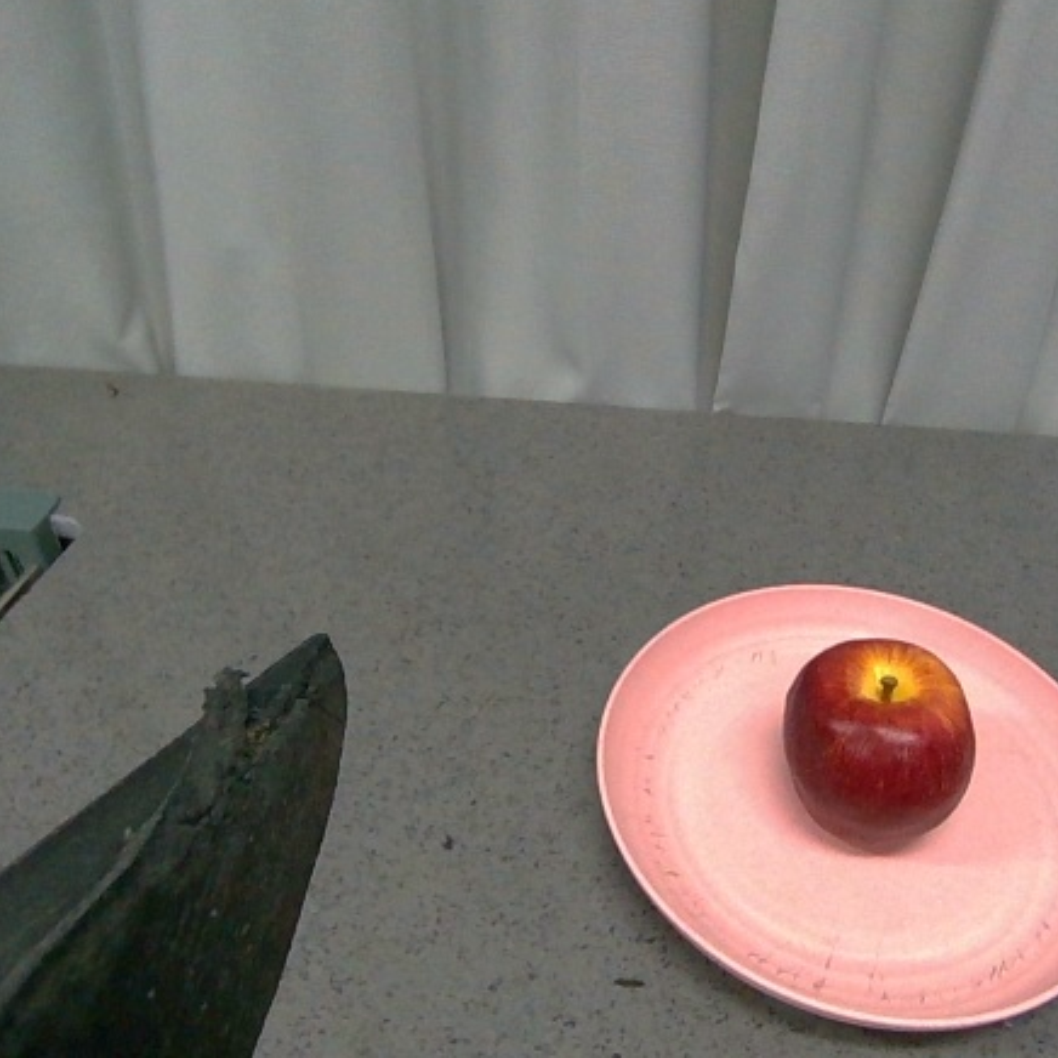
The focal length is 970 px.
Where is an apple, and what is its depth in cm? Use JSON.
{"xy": [879, 724], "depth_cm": 37.1}
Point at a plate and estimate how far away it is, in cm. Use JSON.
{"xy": [971, 925], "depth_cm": 37.6}
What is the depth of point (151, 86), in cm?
61.0
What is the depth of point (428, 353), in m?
0.711
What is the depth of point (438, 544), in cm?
57.0
